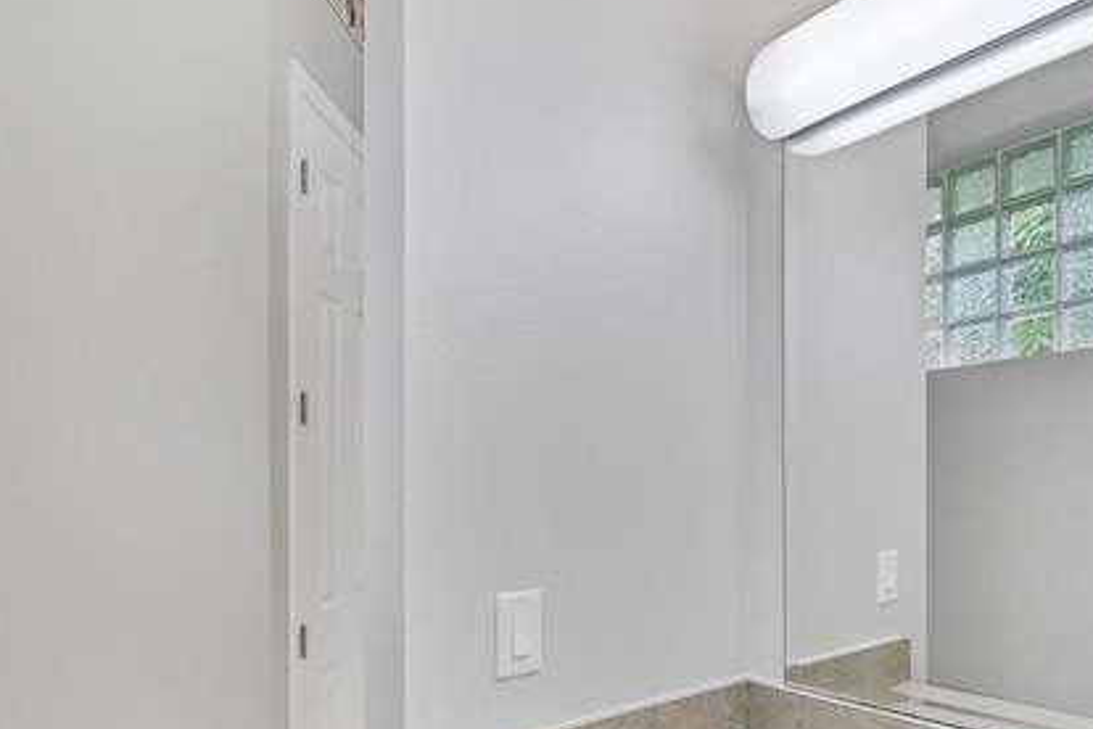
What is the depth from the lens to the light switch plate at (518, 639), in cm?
103.6
